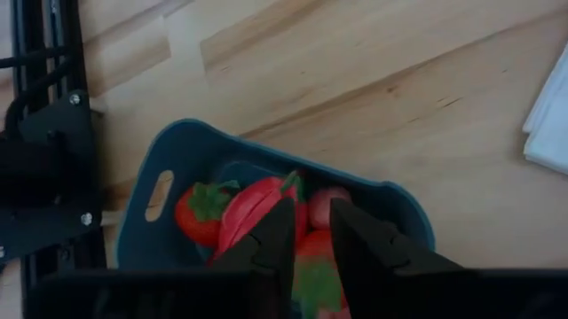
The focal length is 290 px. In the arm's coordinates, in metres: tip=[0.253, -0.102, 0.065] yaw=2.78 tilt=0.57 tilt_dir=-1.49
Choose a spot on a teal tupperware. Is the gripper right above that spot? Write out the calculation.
Teal tupperware: at (178, 147)
Going straight down, the gripper lands at: (334, 210)
Gap right in the picture: about -0.091 m
Gap up in the picture: about 0.038 m
Picture right, in the arm's axes = (cos(yaw), sin(yaw)) = (cos(2.78), sin(2.78)) = (-0.935, 0.354)
Picture up, in the arm's axes = (-sin(yaw), cos(yaw)) = (-0.354, -0.935)
Move = gap right * picture right + gap up * picture up = -0.091 * (-0.935, 0.354) + 0.038 * (-0.354, -0.935) = (0.072, -0.068) m
Target = tip + move = (0.253, -0.102) + (0.072, -0.068) = (0.325, -0.170) m
Length of the move = sqrt(0.072^2 + (-0.068)^2) = 0.099 m
Lined up (within 0.02 m)? 0.099 >= 0.02, so no
